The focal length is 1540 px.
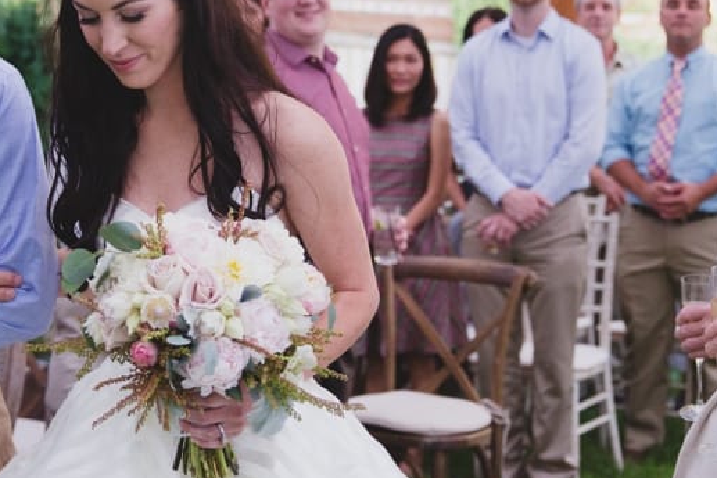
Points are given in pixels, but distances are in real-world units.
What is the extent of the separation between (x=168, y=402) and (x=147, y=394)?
1.8 inches

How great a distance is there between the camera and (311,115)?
8.87ft

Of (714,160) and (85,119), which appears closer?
(85,119)

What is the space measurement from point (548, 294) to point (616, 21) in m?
2.66

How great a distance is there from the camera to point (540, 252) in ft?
21.9

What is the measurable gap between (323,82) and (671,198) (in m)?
2.09

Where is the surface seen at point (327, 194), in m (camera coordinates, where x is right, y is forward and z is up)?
(-0.05, 2.67, 0.08)

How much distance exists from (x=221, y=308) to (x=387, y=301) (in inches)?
142

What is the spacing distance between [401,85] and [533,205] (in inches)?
34.8

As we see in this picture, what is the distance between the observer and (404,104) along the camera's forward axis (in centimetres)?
706

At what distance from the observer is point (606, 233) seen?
741cm

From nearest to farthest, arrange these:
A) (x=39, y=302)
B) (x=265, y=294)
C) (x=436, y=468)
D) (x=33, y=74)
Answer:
(x=265, y=294) < (x=39, y=302) < (x=436, y=468) < (x=33, y=74)

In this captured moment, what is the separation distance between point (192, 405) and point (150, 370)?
82mm

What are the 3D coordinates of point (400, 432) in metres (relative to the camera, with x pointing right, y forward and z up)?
(0.14, 5.34, -0.67)

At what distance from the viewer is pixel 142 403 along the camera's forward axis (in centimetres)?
234

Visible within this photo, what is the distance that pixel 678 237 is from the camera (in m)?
7.26

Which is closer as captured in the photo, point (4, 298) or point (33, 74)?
point (4, 298)

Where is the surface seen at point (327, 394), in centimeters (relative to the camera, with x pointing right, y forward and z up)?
(-5, 271, -27)

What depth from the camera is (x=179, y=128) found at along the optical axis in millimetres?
2687

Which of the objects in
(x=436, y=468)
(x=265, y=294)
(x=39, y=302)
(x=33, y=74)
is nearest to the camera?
(x=265, y=294)

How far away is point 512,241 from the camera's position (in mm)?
6709

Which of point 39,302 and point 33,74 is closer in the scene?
point 39,302

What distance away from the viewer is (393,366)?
583 centimetres
